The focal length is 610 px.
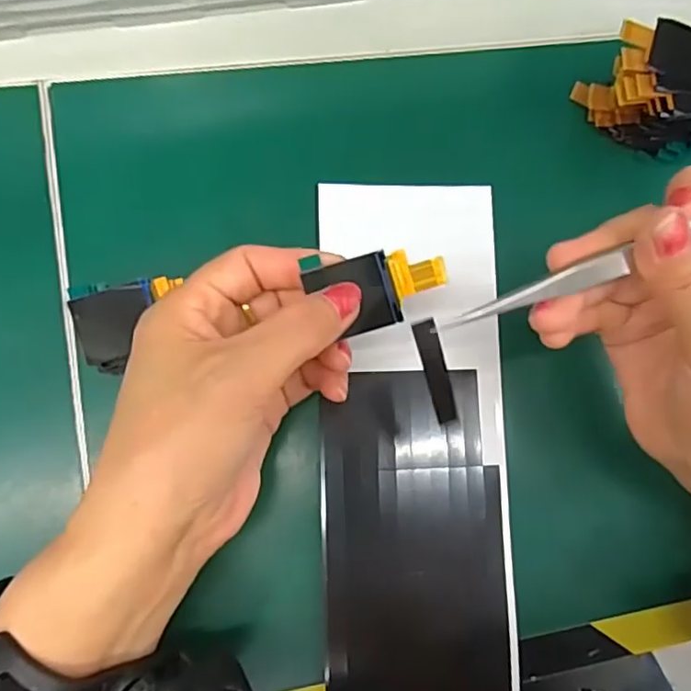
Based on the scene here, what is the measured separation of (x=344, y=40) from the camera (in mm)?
310

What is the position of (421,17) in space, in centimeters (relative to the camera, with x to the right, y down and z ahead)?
(4.1, -16.4, 30.8)

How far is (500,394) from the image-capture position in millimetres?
278

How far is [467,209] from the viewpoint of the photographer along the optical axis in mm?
295

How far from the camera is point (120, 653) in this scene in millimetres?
211

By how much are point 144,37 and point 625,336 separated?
260 mm

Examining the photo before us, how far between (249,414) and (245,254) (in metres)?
0.065

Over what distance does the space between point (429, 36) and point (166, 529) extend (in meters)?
0.257

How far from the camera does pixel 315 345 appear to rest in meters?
0.207

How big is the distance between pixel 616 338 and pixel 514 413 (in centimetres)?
6.2

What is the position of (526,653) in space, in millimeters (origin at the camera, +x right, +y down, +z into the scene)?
(82, 138, 258)

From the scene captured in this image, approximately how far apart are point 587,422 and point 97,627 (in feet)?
0.714

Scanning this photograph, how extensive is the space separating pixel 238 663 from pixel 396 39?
0.978 feet

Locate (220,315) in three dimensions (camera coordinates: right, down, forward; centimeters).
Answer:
(-4.2, -1.0, 22.4)

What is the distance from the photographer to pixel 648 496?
27.5 centimetres

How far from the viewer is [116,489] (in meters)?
0.190

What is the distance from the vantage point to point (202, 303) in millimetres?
219

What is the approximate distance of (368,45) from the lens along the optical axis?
30.9cm
